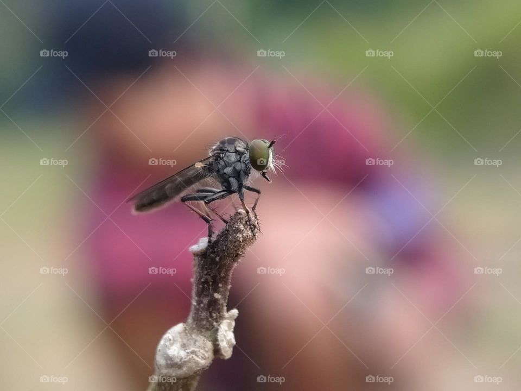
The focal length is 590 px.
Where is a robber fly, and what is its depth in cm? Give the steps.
Position in the image: (218, 169)
Edge pixels: (134, 210), (273, 153)
Apparent span = √((273 − 134)² + (210 − 153)²) = 150 px
Actual span ≈ 1.2 cm
Distance = focal length × actual span / apparent span = 590 × 1.2 / 150 = 4.7 cm
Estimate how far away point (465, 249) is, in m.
0.064
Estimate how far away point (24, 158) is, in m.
0.064
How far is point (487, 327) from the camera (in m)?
0.064
